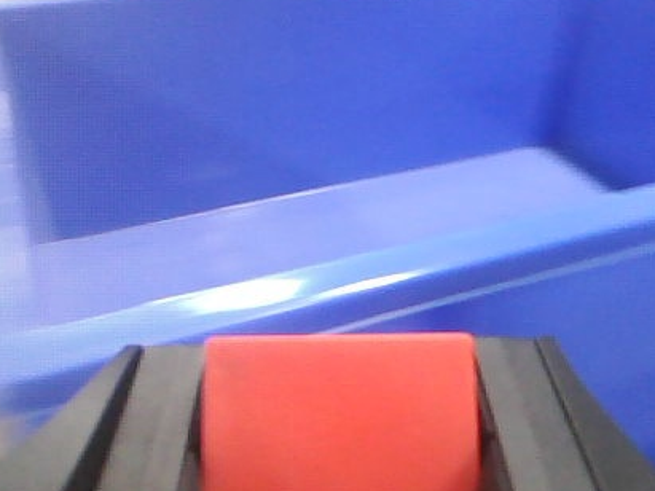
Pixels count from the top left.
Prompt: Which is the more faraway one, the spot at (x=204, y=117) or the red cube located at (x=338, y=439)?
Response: spot at (x=204, y=117)

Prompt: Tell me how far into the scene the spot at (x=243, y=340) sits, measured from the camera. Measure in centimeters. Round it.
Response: 10

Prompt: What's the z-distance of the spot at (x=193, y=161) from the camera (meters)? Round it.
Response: 0.56

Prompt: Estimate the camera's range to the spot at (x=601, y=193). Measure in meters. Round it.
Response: 0.60

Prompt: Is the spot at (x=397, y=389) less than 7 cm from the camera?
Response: No.

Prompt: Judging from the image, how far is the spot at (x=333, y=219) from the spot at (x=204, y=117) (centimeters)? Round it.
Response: 12

